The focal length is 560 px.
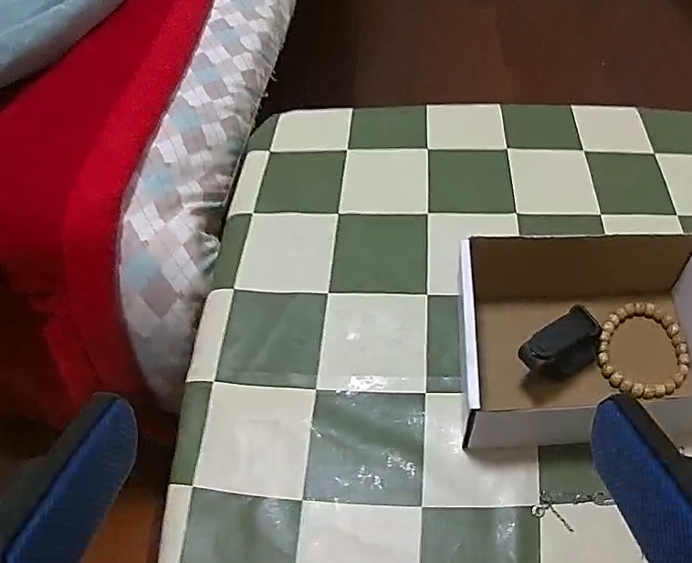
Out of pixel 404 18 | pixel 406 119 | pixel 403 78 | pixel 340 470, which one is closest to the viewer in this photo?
pixel 340 470

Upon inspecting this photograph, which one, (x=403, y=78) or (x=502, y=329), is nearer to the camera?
(x=502, y=329)

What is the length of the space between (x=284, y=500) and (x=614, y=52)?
4.467ft

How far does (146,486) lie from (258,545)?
0.551 meters

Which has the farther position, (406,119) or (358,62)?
(358,62)

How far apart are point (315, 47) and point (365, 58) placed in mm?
150

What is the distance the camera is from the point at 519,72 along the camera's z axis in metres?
1.212

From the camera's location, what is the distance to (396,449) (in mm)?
339

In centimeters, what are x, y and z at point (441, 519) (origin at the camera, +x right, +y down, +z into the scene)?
(5.6, 14.3, 31.1)

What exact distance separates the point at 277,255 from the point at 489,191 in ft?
0.594

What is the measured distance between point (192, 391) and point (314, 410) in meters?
0.088

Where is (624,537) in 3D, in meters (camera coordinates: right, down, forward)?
(0.166, 0.159, 0.285)

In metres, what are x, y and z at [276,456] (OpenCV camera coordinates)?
(-0.045, 0.112, 0.344)

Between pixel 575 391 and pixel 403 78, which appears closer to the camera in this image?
pixel 575 391

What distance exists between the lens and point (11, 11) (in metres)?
0.521

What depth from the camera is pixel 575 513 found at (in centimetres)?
30.0

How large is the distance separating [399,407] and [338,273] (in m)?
0.116

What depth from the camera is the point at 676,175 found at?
17.19 inches

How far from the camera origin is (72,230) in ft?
1.382

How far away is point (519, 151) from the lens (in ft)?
1.548

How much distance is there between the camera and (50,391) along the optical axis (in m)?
0.540

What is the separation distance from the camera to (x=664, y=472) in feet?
0.259

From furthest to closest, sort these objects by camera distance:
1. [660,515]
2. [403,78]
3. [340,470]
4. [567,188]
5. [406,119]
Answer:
[403,78] > [406,119] > [567,188] > [340,470] > [660,515]
